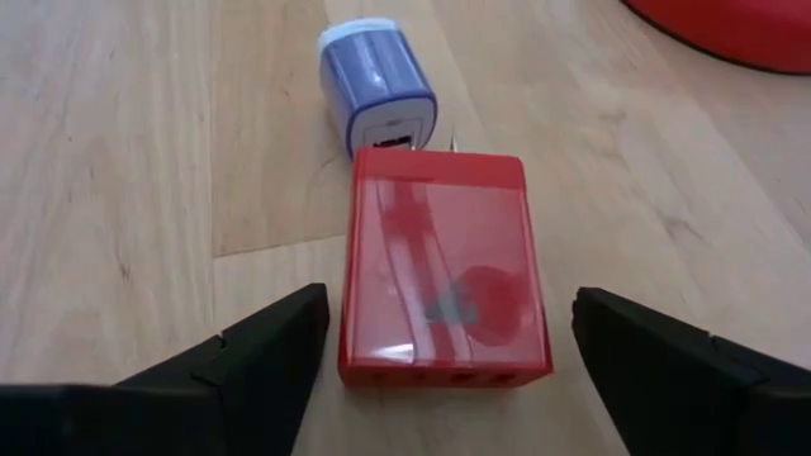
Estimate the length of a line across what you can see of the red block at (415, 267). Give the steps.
Physical size: about 4.2 cm
Endpoints: (347, 267), (536, 269)
Size in the image = sqrt((536 - 347)^2 + (269 - 267)^2) = 189 px
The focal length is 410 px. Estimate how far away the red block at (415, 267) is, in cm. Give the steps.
Distance = focal length * physical size / size in the image = 410 * 4.2 / 189 = 9.1 cm
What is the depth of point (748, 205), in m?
0.143
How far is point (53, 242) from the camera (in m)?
0.114
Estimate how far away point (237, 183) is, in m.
0.130
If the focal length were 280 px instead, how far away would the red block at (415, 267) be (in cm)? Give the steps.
Distance = focal length * physical size / size in the image = 280 * 4.2 / 189 = 6.2 cm
